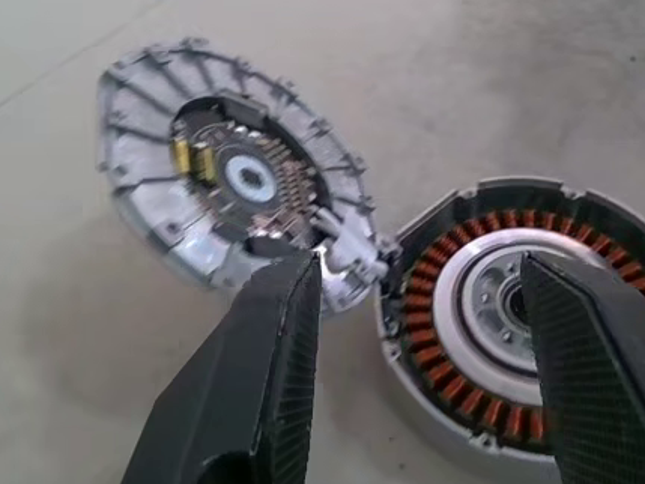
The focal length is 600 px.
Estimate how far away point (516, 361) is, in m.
0.17
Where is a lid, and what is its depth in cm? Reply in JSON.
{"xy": [226, 170], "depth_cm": 15.3}
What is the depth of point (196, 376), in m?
0.07
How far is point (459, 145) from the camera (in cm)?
25.3
